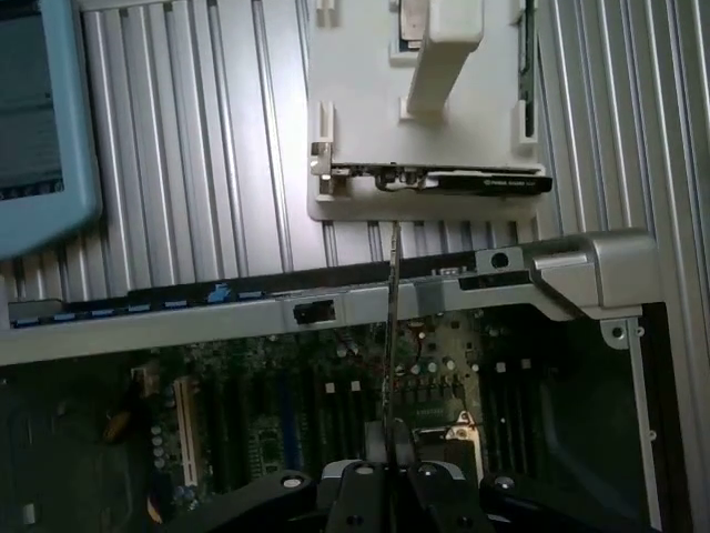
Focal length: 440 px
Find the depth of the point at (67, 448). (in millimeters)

274mm

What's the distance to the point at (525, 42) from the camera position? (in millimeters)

359mm

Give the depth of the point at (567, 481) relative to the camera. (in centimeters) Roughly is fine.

33cm

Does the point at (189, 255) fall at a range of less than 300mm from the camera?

no

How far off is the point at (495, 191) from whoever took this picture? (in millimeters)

309mm

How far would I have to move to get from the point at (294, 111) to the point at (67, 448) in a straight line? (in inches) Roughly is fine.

12in

